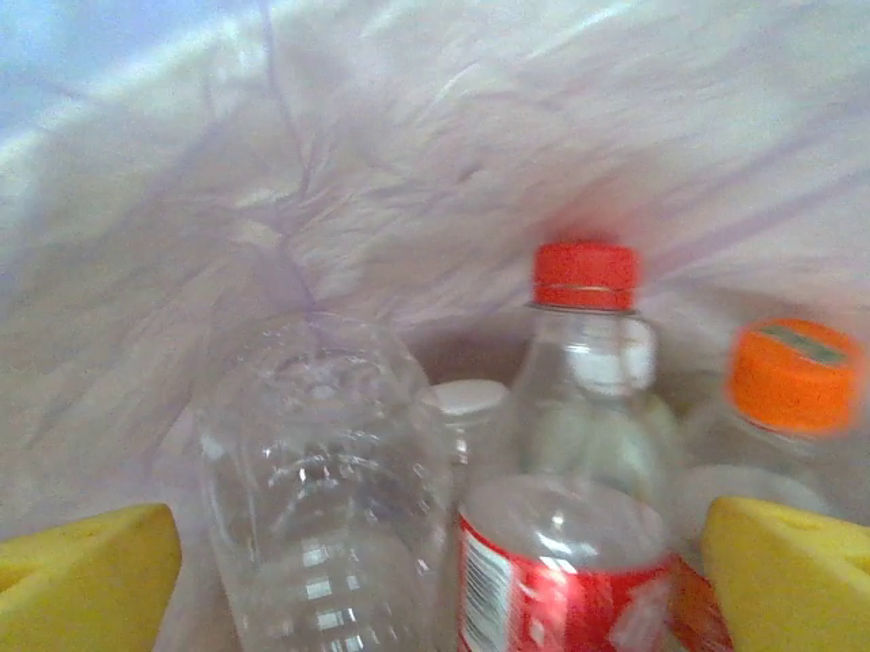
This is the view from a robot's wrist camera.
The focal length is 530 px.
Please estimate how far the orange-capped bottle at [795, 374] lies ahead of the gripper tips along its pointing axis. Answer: approximately 5.0 centimetres
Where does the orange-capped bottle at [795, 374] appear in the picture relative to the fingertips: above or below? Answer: above
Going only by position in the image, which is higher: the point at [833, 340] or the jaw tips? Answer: the point at [833, 340]
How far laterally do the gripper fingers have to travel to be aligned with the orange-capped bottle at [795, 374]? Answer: 9.4 centimetres to the right
